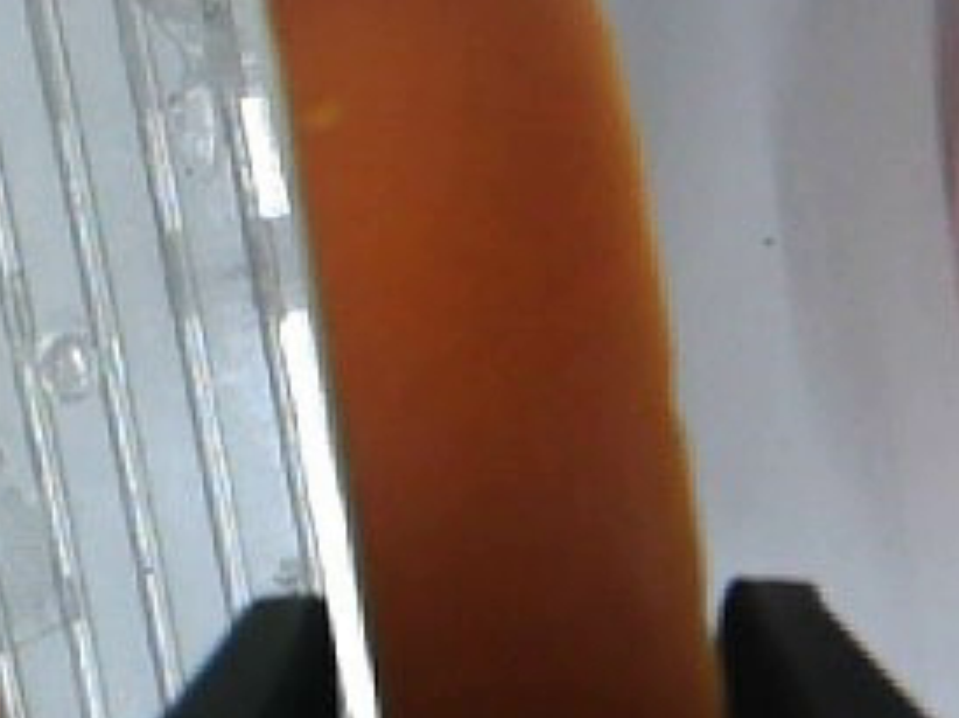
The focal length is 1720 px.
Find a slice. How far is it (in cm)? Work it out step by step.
Pixel: (498, 348)
Edges: (359, 540), (687, 485)
Apparent size = √((687 - 359)² + (540 - 485)²) = 333 px
True size ≈ 1.8 cm
Depth = focal length × true size / apparent size = 1720 × 1.8 / 333 = 9.3 cm
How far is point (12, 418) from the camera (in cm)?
22.9
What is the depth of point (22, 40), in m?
0.22
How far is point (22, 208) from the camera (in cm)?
22.5
